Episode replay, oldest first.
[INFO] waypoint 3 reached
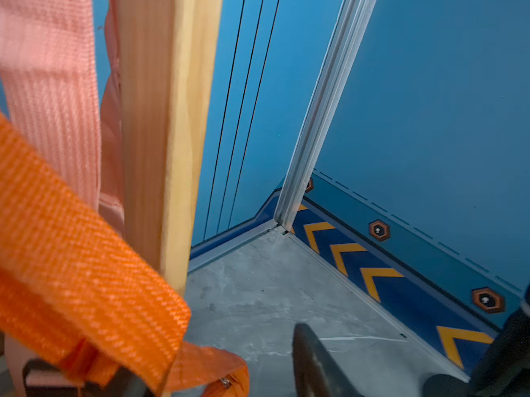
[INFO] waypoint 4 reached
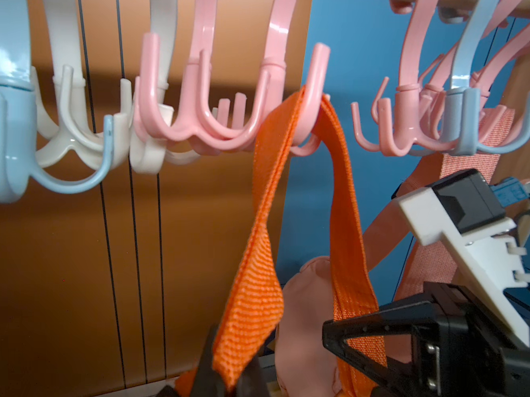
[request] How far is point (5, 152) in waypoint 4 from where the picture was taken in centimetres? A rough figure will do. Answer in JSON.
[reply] {"estimate_cm": 9}
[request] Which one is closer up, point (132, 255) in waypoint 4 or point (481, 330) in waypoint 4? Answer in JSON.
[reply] {"estimate": "point (481, 330) in waypoint 4"}
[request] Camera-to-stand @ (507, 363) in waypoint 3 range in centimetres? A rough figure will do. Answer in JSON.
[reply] {"estimate_cm": 38}
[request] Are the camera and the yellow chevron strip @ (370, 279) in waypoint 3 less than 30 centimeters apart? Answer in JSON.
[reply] {"estimate": false}
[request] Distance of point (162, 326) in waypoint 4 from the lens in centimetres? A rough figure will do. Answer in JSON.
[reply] {"estimate_cm": 45}
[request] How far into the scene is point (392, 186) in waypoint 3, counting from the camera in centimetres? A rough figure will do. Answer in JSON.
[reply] {"estimate_cm": 59}
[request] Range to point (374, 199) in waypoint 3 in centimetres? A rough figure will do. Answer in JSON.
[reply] {"estimate_cm": 62}
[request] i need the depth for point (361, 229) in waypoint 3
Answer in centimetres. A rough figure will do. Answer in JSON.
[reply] {"estimate_cm": 65}
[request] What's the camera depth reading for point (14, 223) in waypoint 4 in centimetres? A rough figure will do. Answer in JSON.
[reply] {"estimate_cm": 30}
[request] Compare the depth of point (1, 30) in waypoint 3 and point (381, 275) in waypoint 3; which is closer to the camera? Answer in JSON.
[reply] {"estimate": "point (1, 30) in waypoint 3"}
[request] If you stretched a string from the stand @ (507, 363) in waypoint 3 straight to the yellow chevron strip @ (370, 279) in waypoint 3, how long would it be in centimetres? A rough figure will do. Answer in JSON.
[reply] {"estimate_cm": 30}
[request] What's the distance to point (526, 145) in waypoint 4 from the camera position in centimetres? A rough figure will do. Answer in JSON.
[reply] {"estimate_cm": 23}
